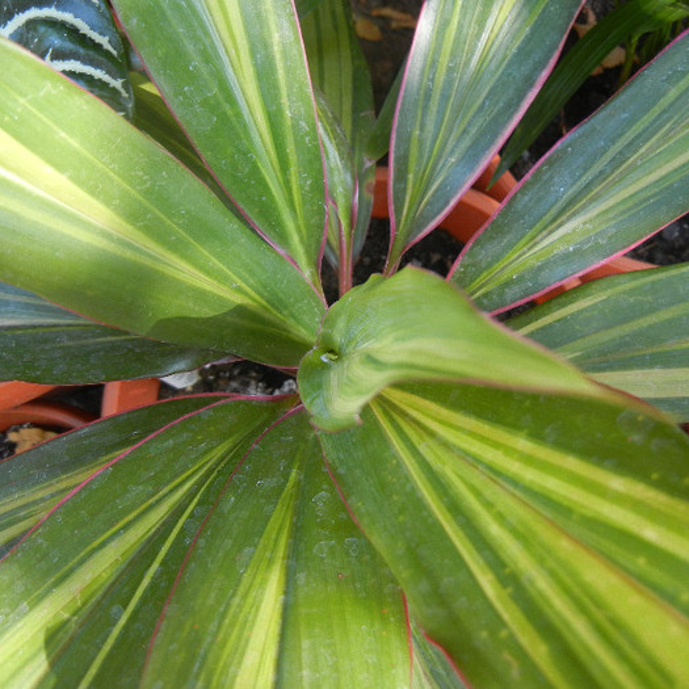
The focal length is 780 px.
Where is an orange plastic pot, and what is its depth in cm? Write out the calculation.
Position in the image: (486, 209)
Opposite edges: (375, 175), (651, 267)
Size in the image = sqrt((651 - 375)^2 + (267 - 175)^2) = 291 px
Real size: about 12.6 cm
Depth = focal length * real size / size in the image = 780 * 12.6 / 291 = 33.8 cm
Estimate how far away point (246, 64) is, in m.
0.23
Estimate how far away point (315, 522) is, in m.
0.22
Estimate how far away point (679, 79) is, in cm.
25.3
